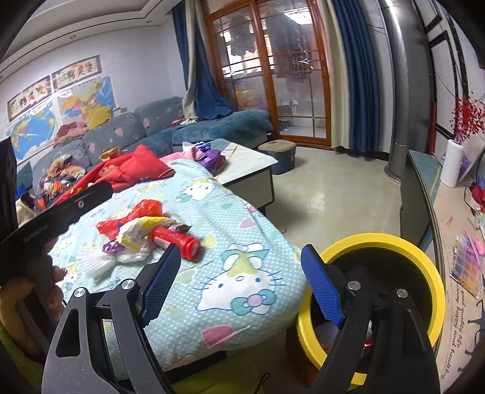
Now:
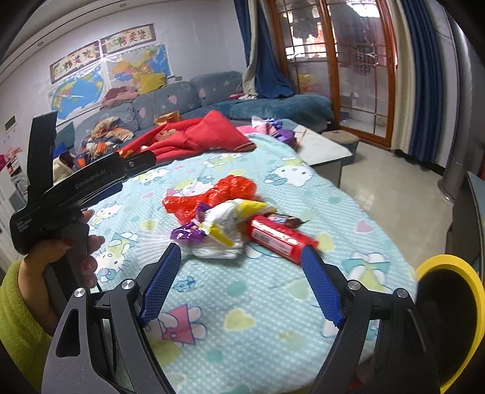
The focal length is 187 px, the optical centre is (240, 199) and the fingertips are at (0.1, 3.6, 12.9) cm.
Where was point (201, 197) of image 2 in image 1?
[123, 219]
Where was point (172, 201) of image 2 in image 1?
[102, 224]
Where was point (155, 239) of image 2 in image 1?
[92, 253]
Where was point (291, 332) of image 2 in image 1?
[174, 306]
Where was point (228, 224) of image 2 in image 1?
[133, 235]
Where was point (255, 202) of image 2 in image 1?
[157, 217]
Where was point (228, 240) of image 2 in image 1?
[136, 246]
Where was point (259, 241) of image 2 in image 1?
[160, 245]
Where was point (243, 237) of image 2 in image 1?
[149, 244]
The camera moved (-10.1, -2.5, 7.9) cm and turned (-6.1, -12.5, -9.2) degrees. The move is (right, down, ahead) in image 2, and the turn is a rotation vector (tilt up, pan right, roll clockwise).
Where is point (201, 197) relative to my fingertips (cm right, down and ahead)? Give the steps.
Same point in image 1: (123, 219)
Lens distortion: too large to triangulate
Depth by eye ≈ 28.6 cm
Right of the camera = (x - centre x) * depth / focal length = (201 - 240) * 28.6 / 187 = -6.0 cm
Down from the camera = (y - centre y) * depth / focal length = (197 - 199) * 28.6 / 187 = -0.3 cm
Offset = (right, down, depth) - fingertips = (-6.0, -0.3, 28.6) - (0.1, 3.6, 12.9) = (-6.1, -3.9, 15.7) cm
If I closed now, would that point be between the fingertips? no
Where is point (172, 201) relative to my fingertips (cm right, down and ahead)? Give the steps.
Same point in image 1: (102, 224)
Lens distortion: too large to triangulate
Depth by eye ≈ 25.8 cm
Right of the camera ≈ -10.0 cm
Down from the camera ≈ 0.3 cm
Offset = (right, down, depth) - fingertips = (-10.0, 0.3, 25.8) - (0.1, 3.6, 12.9) = (-10.1, -3.3, 12.9) cm
If I closed now, would that point be between the fingertips? no
